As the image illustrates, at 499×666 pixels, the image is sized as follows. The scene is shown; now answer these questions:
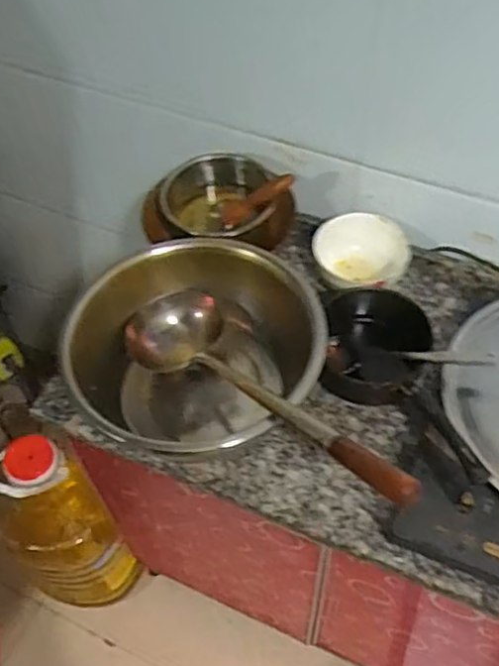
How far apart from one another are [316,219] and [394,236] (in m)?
0.121

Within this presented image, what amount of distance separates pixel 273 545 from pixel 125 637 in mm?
644

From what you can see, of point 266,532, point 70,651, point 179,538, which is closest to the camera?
point 266,532

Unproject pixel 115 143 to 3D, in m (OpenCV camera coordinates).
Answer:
(-0.201, -0.284, 1.029)

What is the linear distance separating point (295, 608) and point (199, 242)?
609mm

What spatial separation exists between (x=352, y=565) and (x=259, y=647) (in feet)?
2.028

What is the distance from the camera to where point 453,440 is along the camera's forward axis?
700mm

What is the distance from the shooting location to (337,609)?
955mm

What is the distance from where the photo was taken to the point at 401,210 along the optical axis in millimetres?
887

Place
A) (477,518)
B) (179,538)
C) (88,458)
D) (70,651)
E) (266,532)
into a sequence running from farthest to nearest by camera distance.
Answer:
(70,651)
(179,538)
(88,458)
(266,532)
(477,518)

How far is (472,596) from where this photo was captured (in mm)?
657

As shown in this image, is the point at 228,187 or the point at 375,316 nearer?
the point at 375,316

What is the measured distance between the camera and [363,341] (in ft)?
2.804

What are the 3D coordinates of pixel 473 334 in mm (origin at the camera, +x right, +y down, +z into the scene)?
(277, 2, 808)

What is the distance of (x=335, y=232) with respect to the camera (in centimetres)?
90.3

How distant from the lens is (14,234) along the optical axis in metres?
1.343

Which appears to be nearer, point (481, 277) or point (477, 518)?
point (477, 518)

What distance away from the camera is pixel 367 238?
89.3 centimetres

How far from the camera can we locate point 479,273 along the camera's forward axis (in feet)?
2.925

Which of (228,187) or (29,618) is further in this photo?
(29,618)

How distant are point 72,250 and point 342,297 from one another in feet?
2.193

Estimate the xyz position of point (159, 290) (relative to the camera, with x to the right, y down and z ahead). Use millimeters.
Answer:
(-117, -54, 875)

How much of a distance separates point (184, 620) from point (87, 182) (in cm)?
87.1
